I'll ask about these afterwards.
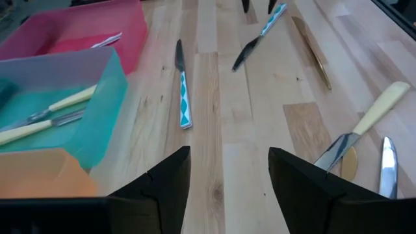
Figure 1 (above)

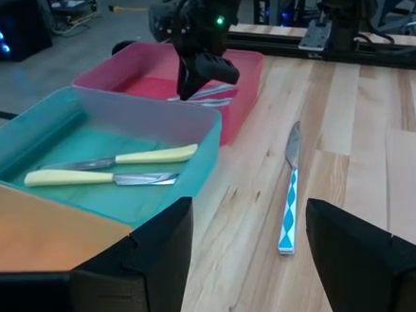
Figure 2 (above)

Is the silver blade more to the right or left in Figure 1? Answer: Right
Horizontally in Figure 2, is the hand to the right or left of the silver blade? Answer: Left
